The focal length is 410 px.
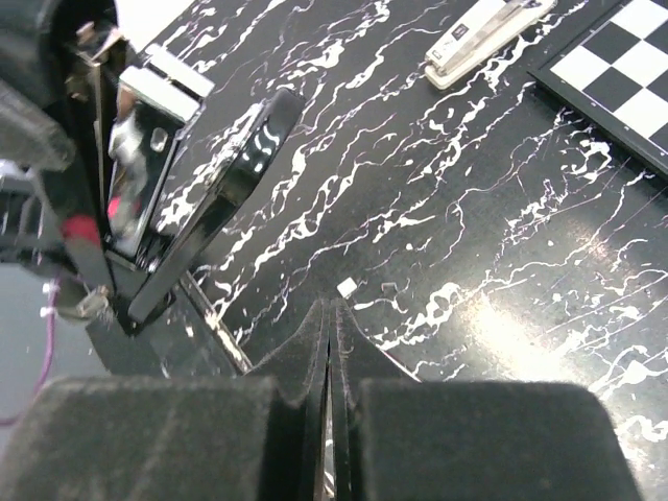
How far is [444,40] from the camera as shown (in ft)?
1.334

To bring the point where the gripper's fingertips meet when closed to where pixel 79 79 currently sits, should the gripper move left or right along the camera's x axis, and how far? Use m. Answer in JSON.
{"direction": "left", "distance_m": 0.055}

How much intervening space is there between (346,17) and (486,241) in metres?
0.325

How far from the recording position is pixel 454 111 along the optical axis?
0.424m

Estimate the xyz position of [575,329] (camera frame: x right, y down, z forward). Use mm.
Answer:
(204, 63, 343)

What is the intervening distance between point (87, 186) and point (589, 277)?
1.233 feet

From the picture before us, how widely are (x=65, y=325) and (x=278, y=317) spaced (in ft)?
0.908

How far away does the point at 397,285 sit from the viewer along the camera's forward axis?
39.3cm

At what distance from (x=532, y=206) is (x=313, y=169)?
22.5 cm

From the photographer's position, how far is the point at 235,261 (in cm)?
44.7

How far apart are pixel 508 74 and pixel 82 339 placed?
55.7cm

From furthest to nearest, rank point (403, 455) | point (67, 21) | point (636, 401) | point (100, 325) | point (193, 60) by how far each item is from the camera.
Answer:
1. point (193, 60)
2. point (100, 325)
3. point (636, 401)
4. point (67, 21)
5. point (403, 455)

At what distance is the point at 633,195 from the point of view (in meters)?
0.358

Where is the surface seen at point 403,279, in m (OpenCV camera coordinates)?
(0.066, 0.024, 0.393)

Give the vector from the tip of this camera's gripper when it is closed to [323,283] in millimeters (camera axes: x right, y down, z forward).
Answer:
(-10, 9, 265)

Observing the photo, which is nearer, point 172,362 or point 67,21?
point 67,21

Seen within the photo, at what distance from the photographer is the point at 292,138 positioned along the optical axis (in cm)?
46.9

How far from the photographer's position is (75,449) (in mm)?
30

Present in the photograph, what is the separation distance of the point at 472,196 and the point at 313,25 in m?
0.298

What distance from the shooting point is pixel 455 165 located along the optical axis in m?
0.409

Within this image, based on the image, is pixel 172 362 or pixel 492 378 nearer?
pixel 492 378

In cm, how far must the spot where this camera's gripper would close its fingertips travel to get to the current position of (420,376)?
24.8

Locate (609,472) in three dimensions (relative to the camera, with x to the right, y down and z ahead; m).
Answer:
(0.020, 0.016, 0.029)

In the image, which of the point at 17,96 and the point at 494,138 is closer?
the point at 17,96

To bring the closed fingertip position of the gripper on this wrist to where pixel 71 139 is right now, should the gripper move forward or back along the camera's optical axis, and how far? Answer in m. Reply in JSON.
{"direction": "back", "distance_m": 0.054}

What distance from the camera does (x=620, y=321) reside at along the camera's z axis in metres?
0.335

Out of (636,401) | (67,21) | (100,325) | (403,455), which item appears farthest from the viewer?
(100,325)
